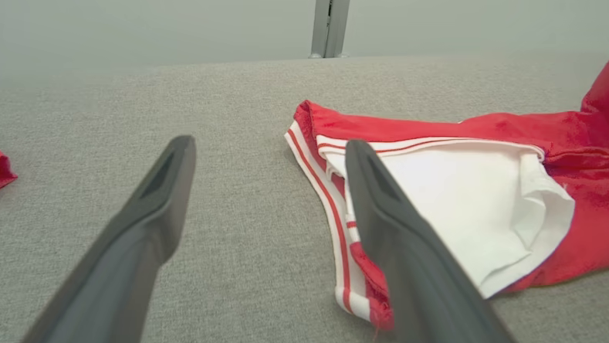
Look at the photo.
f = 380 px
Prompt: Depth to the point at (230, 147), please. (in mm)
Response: Approx. 308 mm

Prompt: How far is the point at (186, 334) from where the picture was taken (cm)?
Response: Approx. 19.5 cm

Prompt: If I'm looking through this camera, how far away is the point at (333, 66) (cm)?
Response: Approx. 47.8 cm

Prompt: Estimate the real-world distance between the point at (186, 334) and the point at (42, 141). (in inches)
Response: Approx. 8.5 in

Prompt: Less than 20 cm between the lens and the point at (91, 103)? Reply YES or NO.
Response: NO

